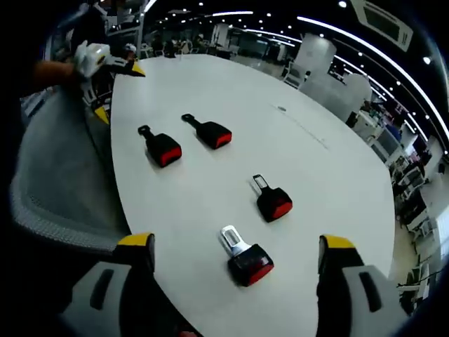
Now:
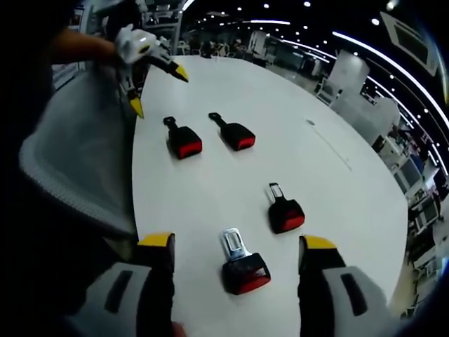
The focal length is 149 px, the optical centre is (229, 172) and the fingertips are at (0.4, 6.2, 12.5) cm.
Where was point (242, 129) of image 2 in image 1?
[217, 127]
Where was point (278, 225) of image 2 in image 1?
[269, 214]
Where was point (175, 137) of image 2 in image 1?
[153, 146]
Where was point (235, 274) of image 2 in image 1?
[242, 268]
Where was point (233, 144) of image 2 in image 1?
[211, 143]
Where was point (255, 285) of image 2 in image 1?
[261, 274]
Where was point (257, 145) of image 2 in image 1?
[234, 140]
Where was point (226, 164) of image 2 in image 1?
[207, 164]
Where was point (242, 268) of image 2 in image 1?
[247, 262]
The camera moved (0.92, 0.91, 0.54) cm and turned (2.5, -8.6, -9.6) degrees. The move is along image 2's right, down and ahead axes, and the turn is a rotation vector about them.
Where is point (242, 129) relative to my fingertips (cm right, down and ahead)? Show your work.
Match in image 1: (217, 127)
Lens distortion: small
Corrected for the turn = (217, 127) rotated by (-2.5, 8.6, 9.6) degrees = (246, 134)
Parallax in y = 134 - 129 = 5 px, too small to triangulate
Depth by eye ≈ 31.7 cm
Right of the camera ≈ 2.9 cm
Down from the camera ≈ -9.3 cm
From the fingertips = (right, down, depth) - fingertips = (2.9, -9.3, 31.7) - (0.4, 6.2, 12.5) = (2.5, -15.5, 19.2) cm
Between the fingers? no
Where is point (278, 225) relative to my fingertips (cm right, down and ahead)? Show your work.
Match in image 1: (269, 214)
Lens distortion: small
Corrected for the turn = (269, 214) rotated by (-2.5, 8.6, 9.6) degrees = (286, 232)
Parallax in x = 286 - 278 = 8 px, too small to triangulate
Depth by eye ≈ 20.3 cm
Right of the camera ≈ 7.4 cm
Down from the camera ≈ 8.0 cm
From the fingertips = (right, down, depth) - fingertips = (7.4, 8.0, 20.3) - (0.4, 6.2, 12.5) = (7.0, 1.8, 7.8) cm
Between the fingers? no
